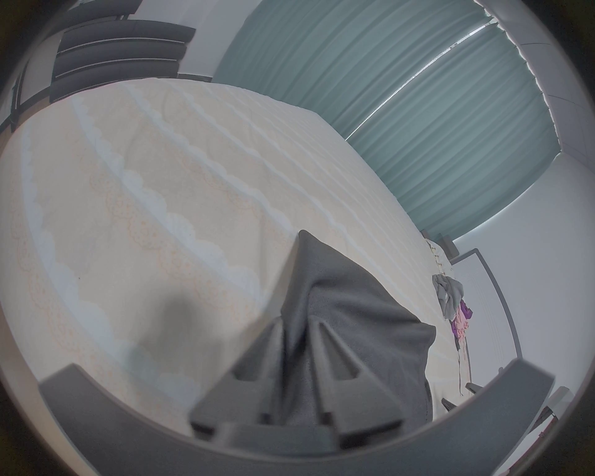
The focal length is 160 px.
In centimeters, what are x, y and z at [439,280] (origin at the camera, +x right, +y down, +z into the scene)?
(69.3, 20.5, 60.3)

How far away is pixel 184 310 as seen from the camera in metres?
0.07

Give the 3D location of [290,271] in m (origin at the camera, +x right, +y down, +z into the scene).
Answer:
(-0.006, 0.029, 0.136)

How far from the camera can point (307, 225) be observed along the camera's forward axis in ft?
0.61

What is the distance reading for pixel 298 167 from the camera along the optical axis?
25.4 cm

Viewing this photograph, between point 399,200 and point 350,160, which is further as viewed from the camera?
point 399,200

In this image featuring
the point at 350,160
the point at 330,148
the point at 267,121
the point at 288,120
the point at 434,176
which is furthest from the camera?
the point at 434,176

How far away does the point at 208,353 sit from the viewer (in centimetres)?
6.9

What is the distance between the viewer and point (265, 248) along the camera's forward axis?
5.14 inches

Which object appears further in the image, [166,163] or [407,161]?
[407,161]

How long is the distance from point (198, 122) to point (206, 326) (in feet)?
0.73

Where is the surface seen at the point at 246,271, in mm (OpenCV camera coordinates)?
(-36, 24, 110)

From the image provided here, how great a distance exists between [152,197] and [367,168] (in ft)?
3.42

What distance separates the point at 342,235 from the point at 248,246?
0.15m

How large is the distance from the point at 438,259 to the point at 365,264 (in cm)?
143.2

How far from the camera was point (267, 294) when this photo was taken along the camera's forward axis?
0.369 ft

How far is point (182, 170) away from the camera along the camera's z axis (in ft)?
0.37

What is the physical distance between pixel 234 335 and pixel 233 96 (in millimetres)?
431

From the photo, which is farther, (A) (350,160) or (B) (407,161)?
(B) (407,161)

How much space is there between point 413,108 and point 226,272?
69.18 inches

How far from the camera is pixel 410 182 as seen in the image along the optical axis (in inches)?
52.63

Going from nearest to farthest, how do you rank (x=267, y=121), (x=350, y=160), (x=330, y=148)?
(x=267, y=121) → (x=330, y=148) → (x=350, y=160)

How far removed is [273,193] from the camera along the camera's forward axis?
174mm
